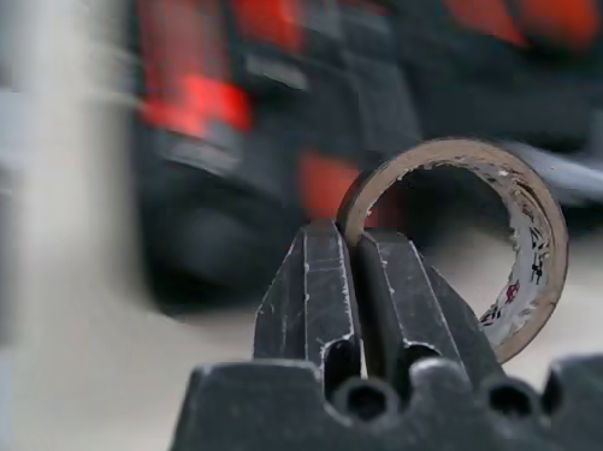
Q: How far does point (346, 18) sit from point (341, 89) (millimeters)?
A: Taking depth into account, point (341, 89) and point (346, 18) are 38 millimeters apart.
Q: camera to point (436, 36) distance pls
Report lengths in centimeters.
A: The camera sees point (436, 36) at a depth of 20.4 centimeters.
